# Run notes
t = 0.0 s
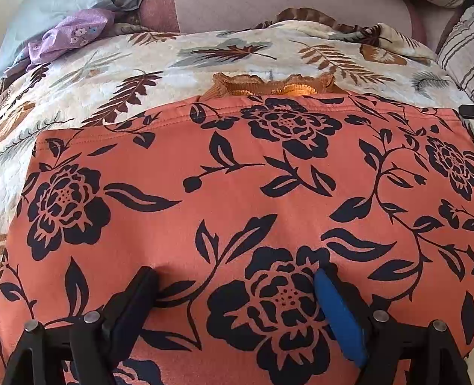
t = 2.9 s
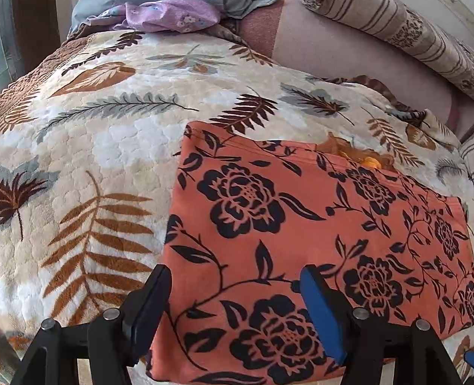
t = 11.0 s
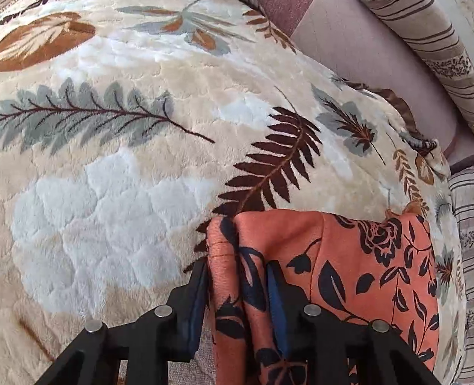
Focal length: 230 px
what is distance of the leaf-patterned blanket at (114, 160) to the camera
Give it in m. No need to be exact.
0.13 meters
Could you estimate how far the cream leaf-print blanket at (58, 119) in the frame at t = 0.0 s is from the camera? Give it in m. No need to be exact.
0.23 meters
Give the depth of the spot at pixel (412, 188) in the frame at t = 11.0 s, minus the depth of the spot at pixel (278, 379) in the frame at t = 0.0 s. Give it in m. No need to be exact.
0.28 meters
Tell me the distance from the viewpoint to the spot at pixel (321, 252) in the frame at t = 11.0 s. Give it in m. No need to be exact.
0.12 meters
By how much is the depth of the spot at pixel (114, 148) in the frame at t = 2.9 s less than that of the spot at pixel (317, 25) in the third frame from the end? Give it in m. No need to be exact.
0.15 meters
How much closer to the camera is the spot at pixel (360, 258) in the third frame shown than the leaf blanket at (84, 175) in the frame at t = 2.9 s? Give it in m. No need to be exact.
0.07 meters
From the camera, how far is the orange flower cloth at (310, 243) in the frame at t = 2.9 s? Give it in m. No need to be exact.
0.19 meters
